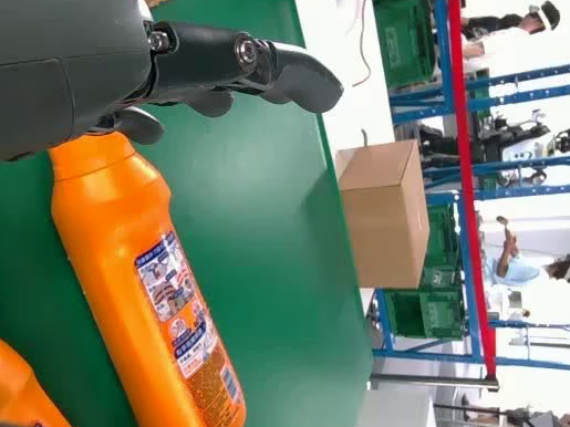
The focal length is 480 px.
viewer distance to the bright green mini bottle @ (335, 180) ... no bright green mini bottle in view
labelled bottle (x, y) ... (151, 299)
